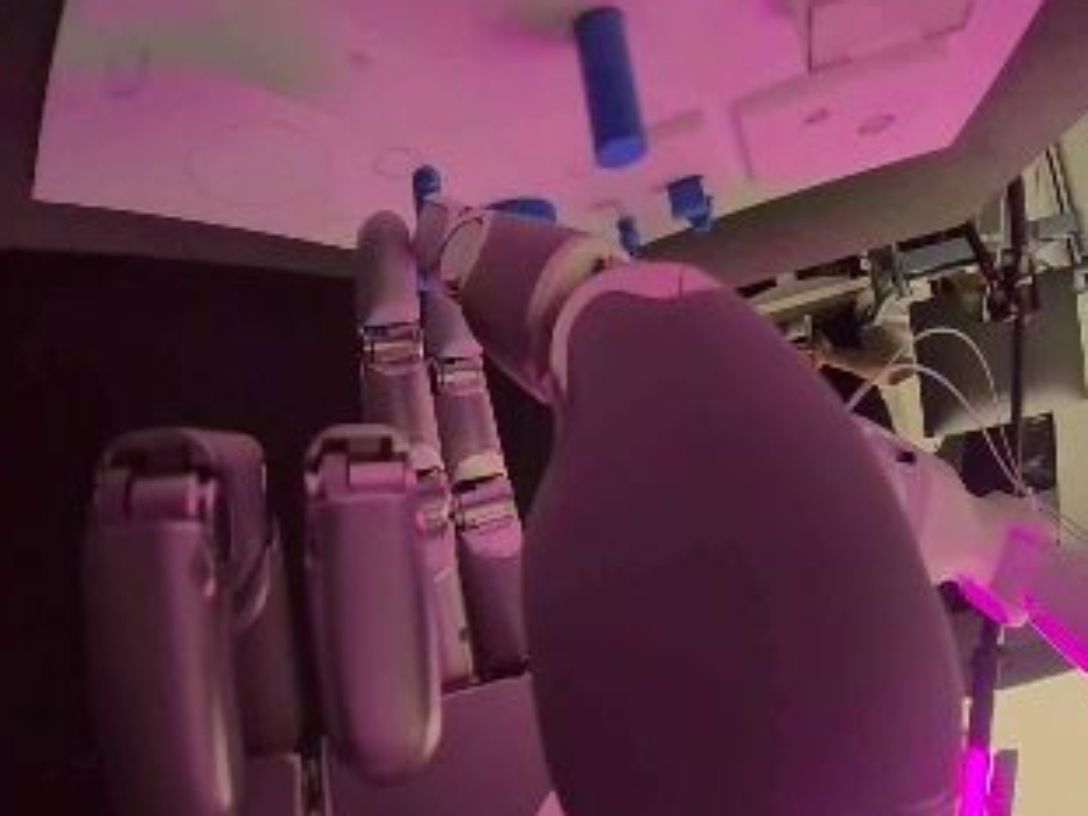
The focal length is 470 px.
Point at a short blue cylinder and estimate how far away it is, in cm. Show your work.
Position in the image: (599, 33)
Endpoints: (594, 12), (625, 167)
Span in the image = √((625 − 594)² + (167 − 12)²) = 158 px
True span ≈ 4.2 cm
Distance from the camera = focal length × true span / span in the image = 470 × 4.2 / 158 = 12.5 cm
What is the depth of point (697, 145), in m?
0.23
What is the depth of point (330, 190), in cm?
20.2
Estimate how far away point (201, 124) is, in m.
0.13
